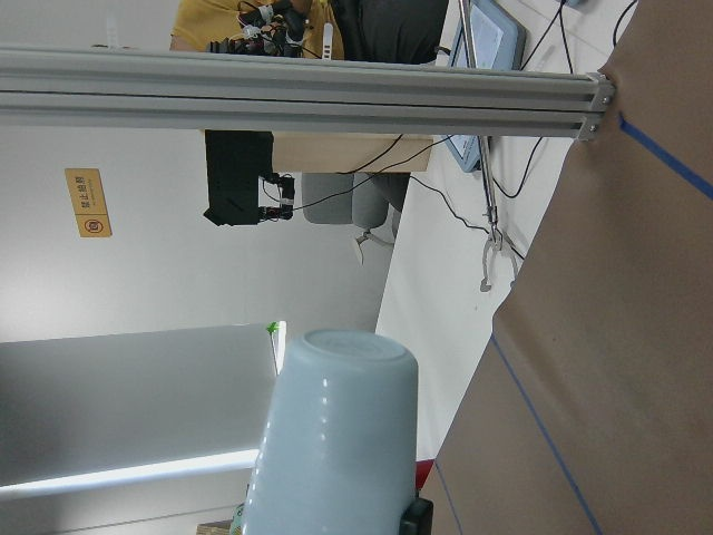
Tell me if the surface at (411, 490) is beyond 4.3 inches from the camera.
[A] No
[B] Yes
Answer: B
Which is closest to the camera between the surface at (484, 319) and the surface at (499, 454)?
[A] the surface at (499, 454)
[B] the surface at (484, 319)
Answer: A
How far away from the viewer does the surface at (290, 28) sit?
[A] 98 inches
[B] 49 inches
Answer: B
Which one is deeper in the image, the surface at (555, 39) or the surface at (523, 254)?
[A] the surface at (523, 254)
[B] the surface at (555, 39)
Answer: A
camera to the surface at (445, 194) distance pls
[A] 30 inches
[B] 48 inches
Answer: B
